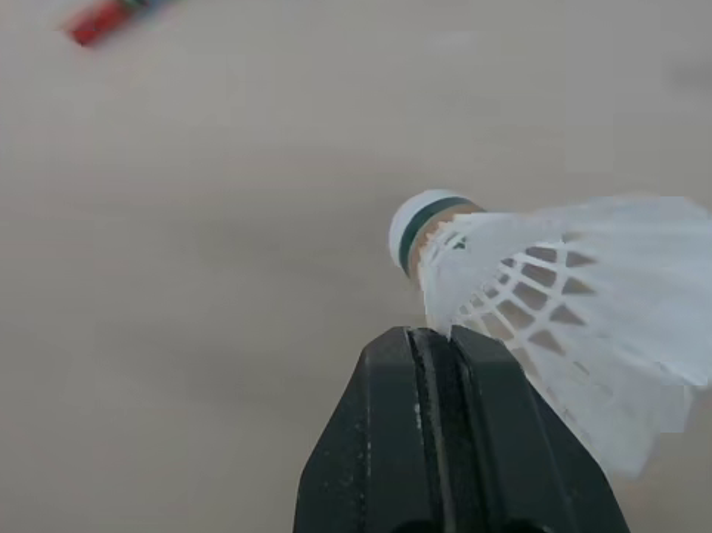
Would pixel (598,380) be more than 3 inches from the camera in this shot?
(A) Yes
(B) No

A

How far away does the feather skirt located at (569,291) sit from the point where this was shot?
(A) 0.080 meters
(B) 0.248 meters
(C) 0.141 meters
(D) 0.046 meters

C

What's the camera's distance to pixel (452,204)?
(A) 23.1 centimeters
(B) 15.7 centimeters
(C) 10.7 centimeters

B

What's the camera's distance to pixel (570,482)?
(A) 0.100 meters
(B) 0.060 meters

B

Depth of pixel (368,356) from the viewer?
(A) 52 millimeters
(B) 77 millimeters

B

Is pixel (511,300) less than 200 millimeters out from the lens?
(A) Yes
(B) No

A

